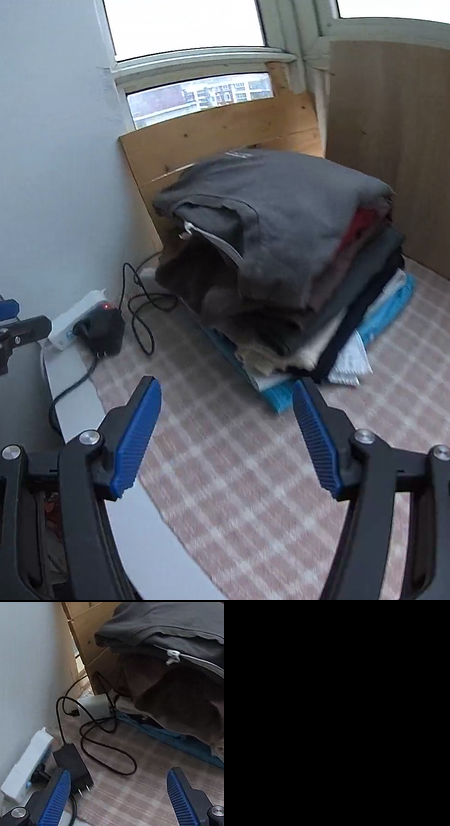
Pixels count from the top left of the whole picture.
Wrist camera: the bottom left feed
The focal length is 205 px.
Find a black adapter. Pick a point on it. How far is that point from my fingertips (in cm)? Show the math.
Where the fingertips would meet: at (119, 770), depth ≈ 13.1 cm
Black adapter: at (72, 765), depth ≈ 27.4 cm
Ahead = object depth - fingertip depth = 27.4 - 13.1 = 14.3 cm
Right of the fingertips ≈ -6.6 cm
Down from the fingertips ≈ 3.2 cm
Distance = sqrt(ahead^2 + right^2 + down^2) = sqrt(14.3^2 + (-6.6)^2 + 3.2^2) = 16.1 cm
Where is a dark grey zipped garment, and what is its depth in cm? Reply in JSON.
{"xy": [188, 631], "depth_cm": 24.3}
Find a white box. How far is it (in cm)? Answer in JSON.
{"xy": [95, 704], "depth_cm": 34.5}
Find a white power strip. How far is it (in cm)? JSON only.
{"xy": [28, 765], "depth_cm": 26.4}
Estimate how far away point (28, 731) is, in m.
0.31
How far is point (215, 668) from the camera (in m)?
0.22
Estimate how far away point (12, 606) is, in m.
0.21
